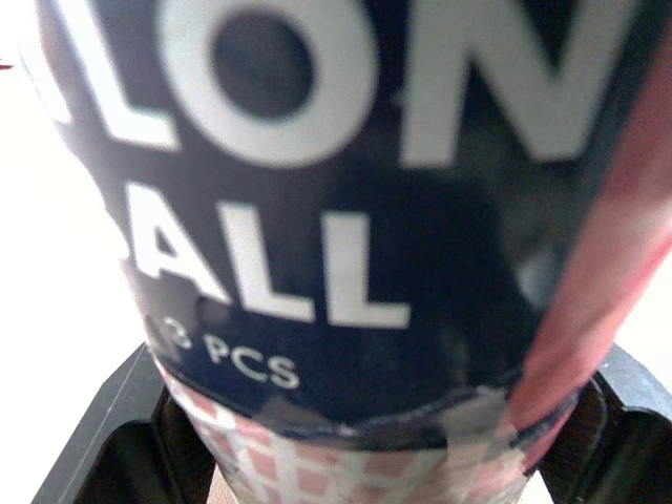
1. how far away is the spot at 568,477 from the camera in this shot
2.6 in
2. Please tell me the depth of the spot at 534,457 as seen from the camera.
2.4 in
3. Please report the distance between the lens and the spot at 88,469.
2.1 in
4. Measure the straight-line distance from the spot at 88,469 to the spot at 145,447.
0.3 in
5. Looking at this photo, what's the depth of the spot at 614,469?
2.4 in
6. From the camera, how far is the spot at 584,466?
2.5 in
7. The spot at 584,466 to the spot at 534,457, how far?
0.3 in
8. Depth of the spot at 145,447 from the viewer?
2.4 in
